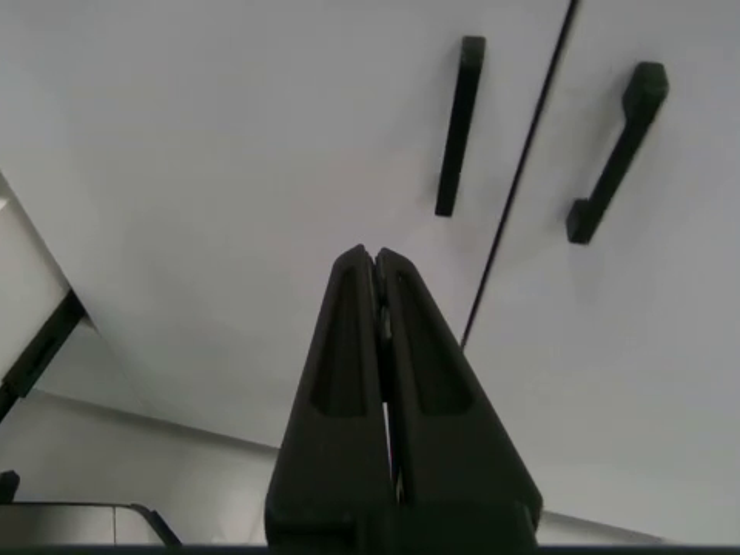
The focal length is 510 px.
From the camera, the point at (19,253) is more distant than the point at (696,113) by 8 inches.
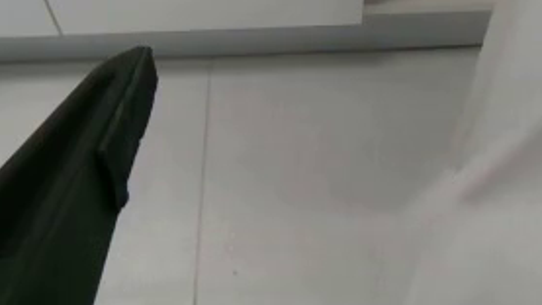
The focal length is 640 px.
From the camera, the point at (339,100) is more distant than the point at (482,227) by 5 inches.
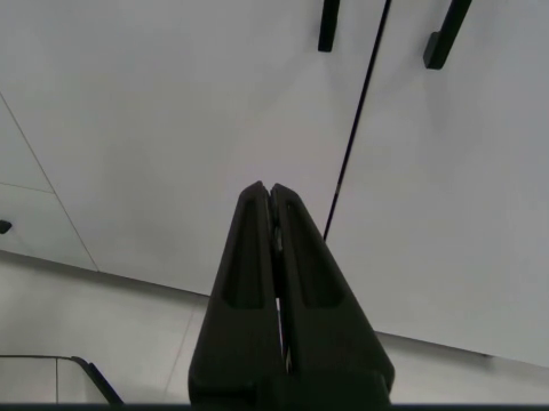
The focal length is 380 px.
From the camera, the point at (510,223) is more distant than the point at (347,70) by 4 inches.
